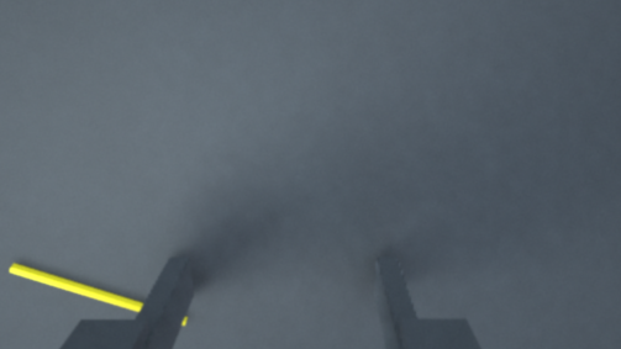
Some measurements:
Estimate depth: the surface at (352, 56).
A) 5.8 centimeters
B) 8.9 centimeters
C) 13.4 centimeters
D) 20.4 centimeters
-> C
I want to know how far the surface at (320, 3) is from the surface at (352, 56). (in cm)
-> 1.7 centimeters
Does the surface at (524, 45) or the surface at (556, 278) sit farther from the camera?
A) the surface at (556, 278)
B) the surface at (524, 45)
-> A
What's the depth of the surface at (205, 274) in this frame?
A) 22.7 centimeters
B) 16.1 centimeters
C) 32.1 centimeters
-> B
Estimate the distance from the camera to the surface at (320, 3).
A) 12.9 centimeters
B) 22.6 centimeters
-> A
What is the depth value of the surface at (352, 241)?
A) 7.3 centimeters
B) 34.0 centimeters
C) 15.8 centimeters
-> C
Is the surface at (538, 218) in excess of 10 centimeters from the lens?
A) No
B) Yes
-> B
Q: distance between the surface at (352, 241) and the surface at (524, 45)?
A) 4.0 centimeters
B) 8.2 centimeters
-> B
